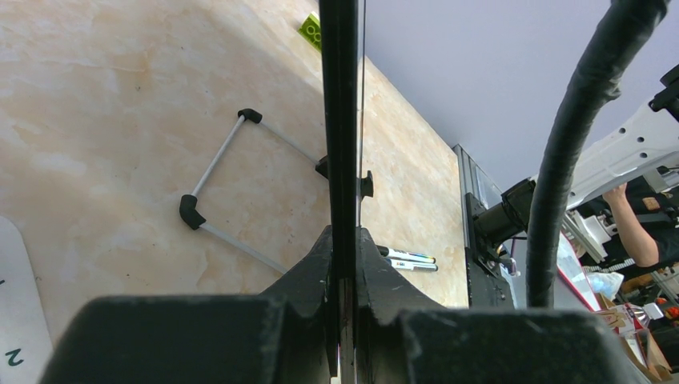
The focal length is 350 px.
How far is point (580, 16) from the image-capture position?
26.98 inches

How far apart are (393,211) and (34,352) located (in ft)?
1.22

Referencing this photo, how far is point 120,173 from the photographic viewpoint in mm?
226

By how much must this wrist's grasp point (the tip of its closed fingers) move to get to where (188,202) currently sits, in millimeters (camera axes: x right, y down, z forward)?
(-113, -12, 98)

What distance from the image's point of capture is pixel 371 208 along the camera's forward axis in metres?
0.42

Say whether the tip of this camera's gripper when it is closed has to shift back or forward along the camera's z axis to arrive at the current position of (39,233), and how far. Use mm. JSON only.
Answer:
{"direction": "forward", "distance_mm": 30}

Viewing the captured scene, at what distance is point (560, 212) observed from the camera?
92 mm

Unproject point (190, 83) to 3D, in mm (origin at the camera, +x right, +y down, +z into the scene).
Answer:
(-143, -101, 320)

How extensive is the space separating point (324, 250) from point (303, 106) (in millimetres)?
357

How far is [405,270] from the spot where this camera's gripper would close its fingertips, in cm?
27.2

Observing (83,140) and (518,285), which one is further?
(518,285)

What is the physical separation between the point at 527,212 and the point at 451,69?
15.71 inches

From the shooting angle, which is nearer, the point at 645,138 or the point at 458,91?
the point at 645,138

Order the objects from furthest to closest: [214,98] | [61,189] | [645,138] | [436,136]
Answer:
1. [436,136]
2. [645,138]
3. [214,98]
4. [61,189]

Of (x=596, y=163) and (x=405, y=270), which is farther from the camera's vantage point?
(x=596, y=163)

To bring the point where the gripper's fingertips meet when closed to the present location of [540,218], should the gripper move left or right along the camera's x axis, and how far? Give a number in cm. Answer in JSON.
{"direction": "right", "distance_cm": 5.3}

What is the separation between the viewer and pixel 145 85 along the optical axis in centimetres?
28.0

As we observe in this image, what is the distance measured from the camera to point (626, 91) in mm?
722

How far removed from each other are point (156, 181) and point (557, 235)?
0.24 meters

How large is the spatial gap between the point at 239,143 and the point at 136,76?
0.10 metres

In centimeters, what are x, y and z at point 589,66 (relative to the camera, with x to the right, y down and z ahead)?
(5.2, -2.7, 7.3)

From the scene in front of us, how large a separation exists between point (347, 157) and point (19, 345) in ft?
0.59

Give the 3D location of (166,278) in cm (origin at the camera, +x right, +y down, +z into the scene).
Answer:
(-11.0, 5.3, 21.1)

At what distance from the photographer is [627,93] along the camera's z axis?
0.72 metres

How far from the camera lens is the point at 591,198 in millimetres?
467

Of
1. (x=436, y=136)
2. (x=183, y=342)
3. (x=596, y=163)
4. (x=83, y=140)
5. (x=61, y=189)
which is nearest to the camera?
(x=183, y=342)

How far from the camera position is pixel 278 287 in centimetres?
8.7
